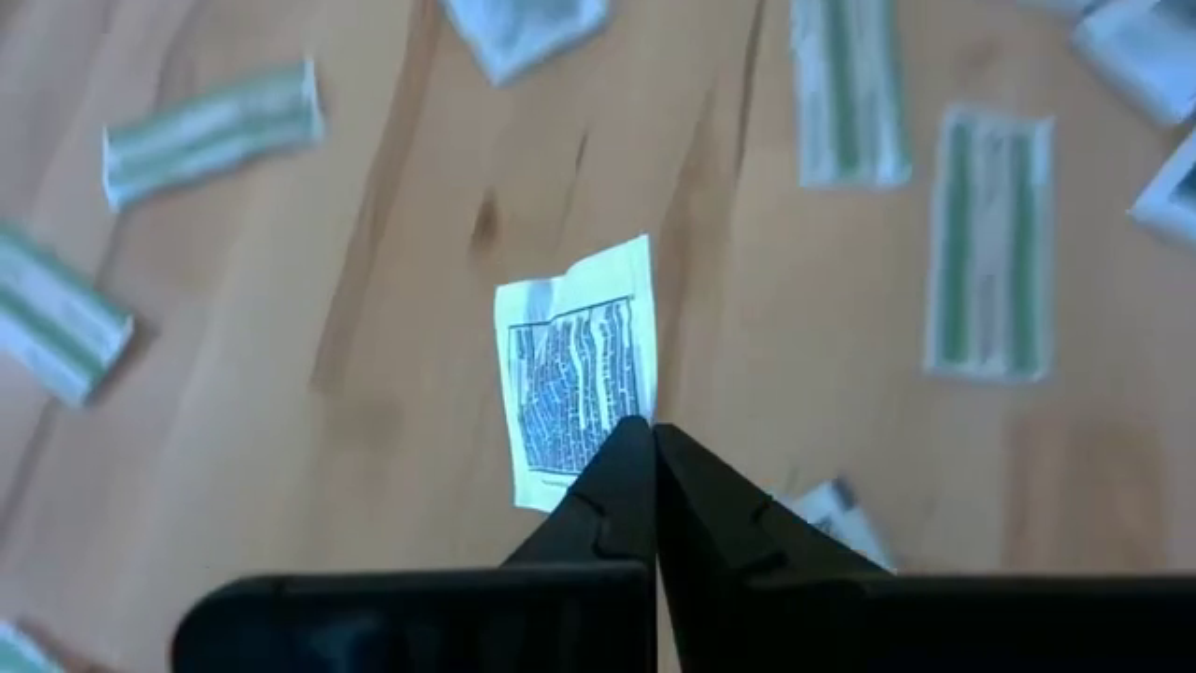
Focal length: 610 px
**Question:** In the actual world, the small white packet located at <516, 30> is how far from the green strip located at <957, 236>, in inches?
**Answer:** 6.8 inches.

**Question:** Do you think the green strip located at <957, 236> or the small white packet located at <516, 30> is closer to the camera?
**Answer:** The green strip.

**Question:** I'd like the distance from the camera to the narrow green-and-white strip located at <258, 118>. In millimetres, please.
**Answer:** 230 millimetres.

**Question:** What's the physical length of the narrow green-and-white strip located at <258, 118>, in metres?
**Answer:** 0.089 metres.

